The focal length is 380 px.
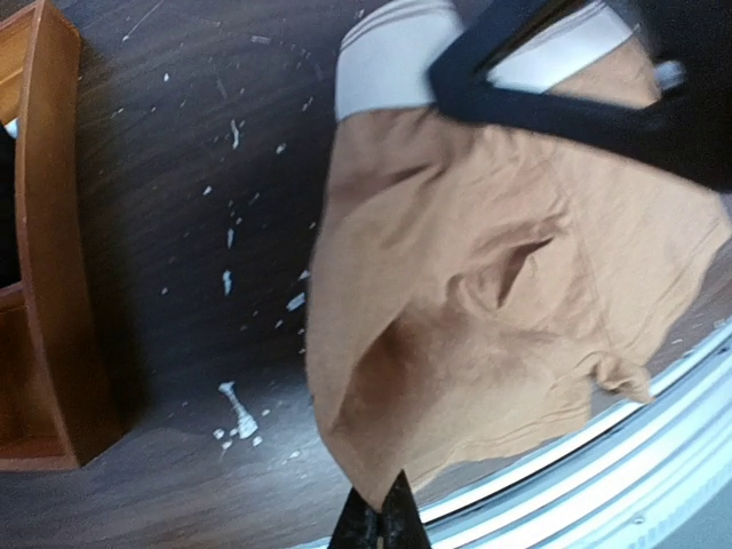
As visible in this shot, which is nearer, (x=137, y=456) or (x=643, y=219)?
(x=137, y=456)

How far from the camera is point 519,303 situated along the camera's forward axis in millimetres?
190

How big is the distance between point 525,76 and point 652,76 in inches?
4.35

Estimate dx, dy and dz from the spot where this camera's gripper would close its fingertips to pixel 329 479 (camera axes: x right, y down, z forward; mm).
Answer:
(-27, 54, 98)

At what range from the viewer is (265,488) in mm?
188

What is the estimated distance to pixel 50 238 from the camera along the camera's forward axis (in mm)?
148

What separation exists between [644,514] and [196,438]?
32.0 centimetres

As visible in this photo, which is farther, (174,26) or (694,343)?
(694,343)

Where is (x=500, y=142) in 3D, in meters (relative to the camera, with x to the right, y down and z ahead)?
(0.065, -0.076, 0.187)

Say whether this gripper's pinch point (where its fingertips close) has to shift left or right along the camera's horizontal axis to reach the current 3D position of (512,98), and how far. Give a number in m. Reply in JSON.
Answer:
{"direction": "right", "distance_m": 0.031}

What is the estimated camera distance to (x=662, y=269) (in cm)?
20.5

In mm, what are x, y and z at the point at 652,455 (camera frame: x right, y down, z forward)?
(202, 125, 214)

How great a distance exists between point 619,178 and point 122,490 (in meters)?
0.362

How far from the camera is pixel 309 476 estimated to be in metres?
0.190

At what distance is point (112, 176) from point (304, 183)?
4.55 inches

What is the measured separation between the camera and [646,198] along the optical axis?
203 millimetres

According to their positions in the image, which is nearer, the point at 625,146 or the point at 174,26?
the point at 625,146

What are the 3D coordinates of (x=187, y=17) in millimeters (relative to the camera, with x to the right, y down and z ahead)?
(-120, -170, 182)

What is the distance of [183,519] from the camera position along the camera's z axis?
0.598ft

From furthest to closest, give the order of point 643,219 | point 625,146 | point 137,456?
point 643,219 > point 137,456 > point 625,146

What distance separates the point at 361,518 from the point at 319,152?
17.2cm

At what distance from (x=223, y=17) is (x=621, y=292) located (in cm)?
29.5

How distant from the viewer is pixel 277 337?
0.620 feet

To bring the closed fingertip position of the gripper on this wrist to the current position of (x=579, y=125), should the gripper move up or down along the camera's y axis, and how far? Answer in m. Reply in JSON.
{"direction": "up", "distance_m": 0.087}

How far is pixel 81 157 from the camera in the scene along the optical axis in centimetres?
17.6

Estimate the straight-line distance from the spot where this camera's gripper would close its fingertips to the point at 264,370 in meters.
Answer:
0.112

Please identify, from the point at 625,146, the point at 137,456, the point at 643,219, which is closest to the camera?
the point at 625,146
